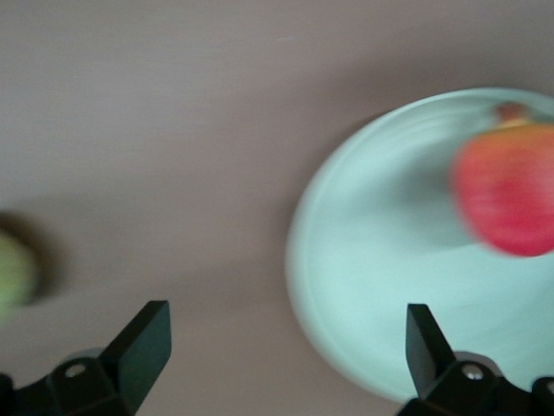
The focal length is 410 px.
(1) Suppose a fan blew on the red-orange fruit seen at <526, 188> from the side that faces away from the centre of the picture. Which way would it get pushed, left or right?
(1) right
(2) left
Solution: 2
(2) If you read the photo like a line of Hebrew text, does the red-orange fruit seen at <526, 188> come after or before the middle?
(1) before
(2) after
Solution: 1
